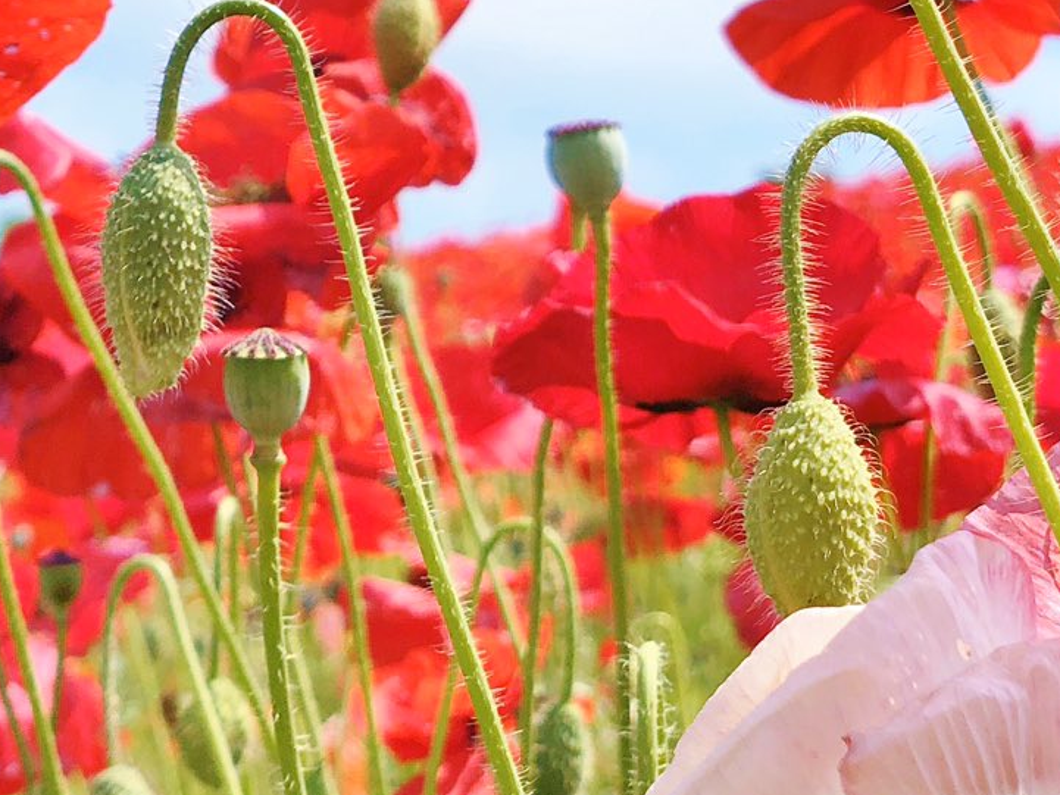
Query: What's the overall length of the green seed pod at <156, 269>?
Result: ~2.3 centimeters
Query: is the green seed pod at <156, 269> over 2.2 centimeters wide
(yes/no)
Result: no
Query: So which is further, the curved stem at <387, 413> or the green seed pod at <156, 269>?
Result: the green seed pod
